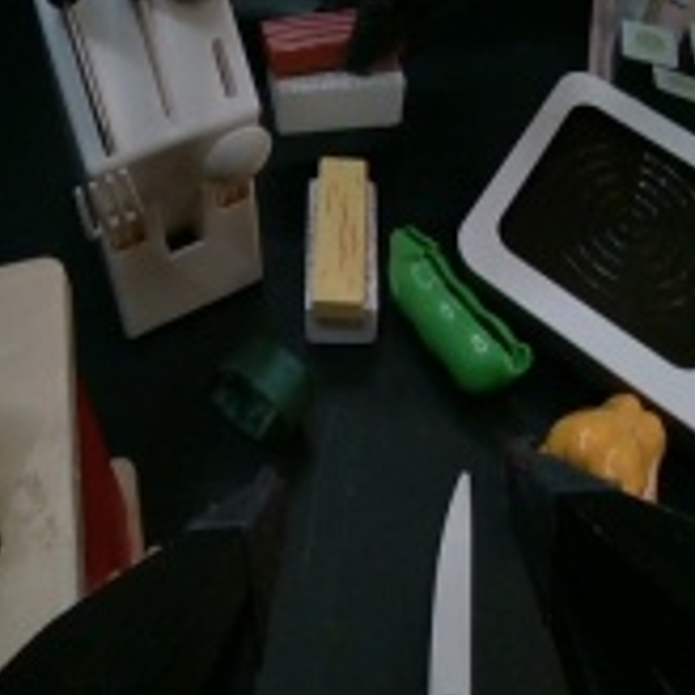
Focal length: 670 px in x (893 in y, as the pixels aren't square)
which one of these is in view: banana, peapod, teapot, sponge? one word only peapod
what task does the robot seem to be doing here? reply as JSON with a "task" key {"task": "picking up or sorting toy food and kitchen items on a dark surface"}
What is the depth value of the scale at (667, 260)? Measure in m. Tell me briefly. 0.345 m.
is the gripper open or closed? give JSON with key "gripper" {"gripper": "open"}
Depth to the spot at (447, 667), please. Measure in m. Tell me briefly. I'd say 0.260 m.
